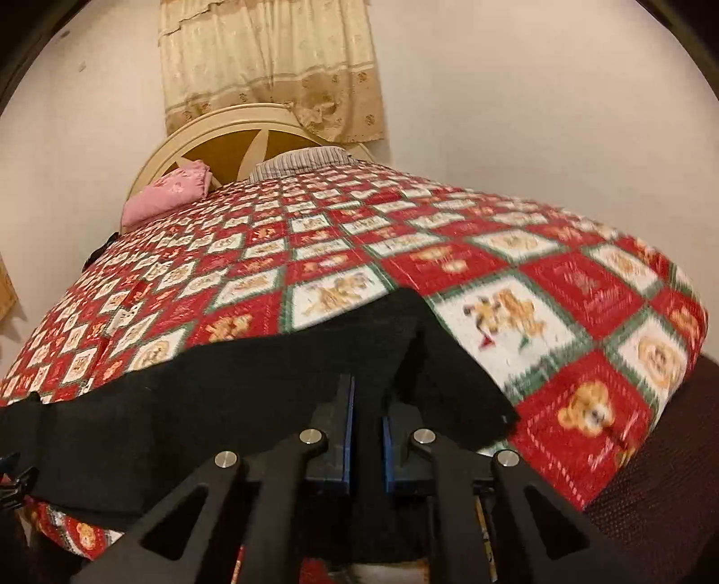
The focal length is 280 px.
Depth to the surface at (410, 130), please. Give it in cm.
174 cm
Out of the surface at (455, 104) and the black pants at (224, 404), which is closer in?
The black pants at (224, 404)
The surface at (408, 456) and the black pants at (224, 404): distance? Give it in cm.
11 cm
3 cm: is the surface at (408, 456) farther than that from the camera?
Yes
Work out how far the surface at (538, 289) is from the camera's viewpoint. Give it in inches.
7 in
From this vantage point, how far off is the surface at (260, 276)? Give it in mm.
325 mm
